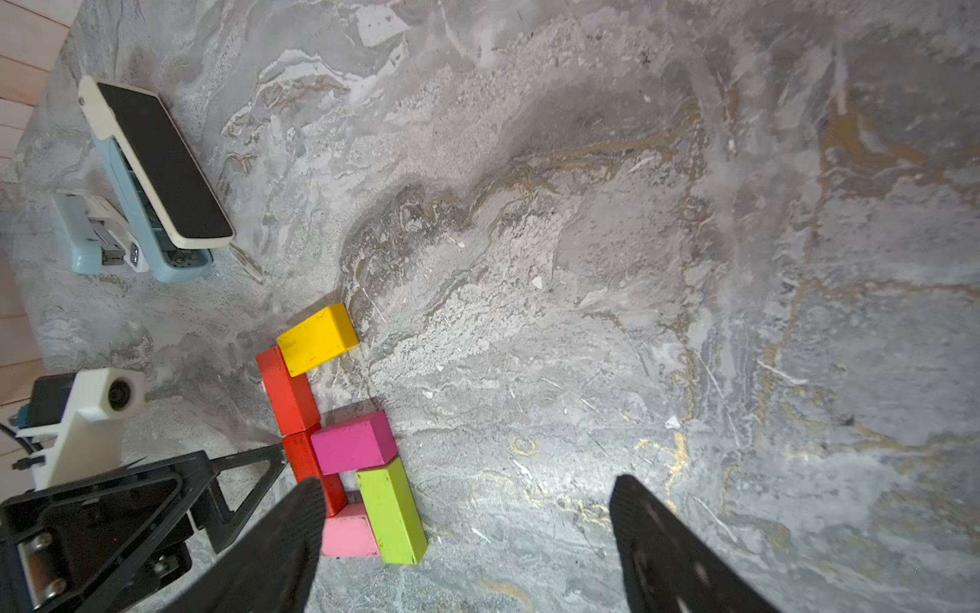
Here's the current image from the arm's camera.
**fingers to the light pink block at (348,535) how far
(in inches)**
7.9 in

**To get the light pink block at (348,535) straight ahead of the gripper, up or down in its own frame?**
down

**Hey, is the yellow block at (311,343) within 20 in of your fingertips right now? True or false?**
true

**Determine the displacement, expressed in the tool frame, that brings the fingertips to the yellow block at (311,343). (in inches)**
left by 4.3 in; down by 1.5 in; forward by 5.2 in

